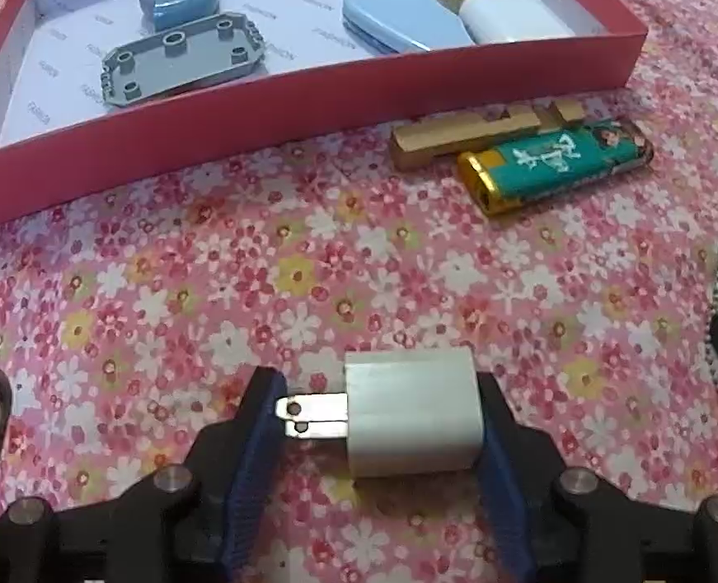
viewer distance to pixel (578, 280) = 14.5 centimeters
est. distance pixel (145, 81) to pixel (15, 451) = 14.6 centimeters
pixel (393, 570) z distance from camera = 10.4 centimeters
